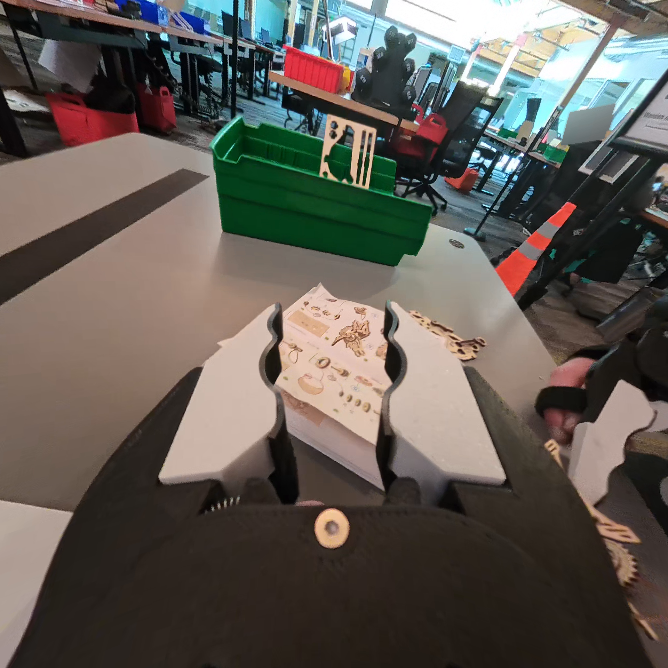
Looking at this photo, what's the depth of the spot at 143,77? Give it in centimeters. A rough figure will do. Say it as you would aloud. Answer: Two hundred fifty centimetres.
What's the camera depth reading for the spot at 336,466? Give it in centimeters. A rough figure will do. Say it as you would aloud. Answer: Twenty centimetres.
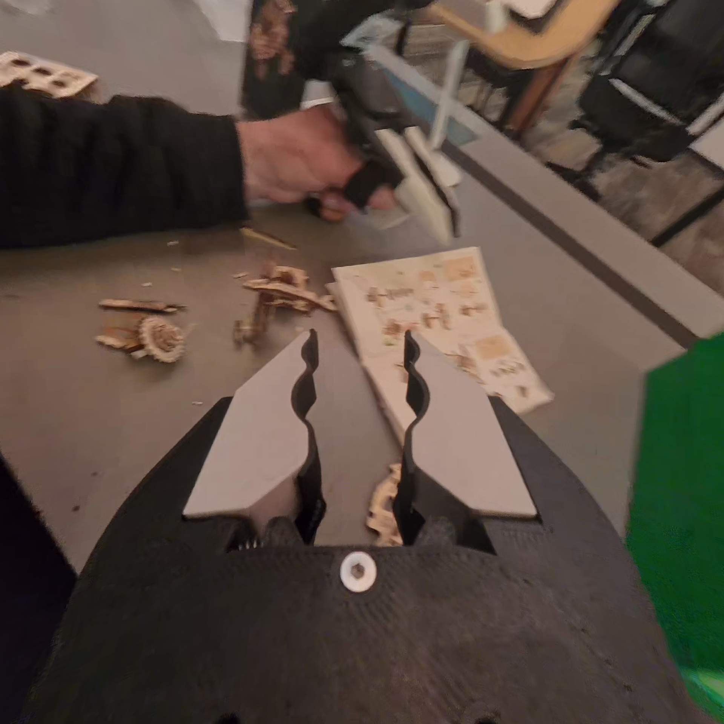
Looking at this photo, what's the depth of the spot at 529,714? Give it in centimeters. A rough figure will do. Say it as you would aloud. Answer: Four centimetres.
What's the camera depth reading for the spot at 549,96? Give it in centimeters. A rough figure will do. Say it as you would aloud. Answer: Two hundred centimetres.
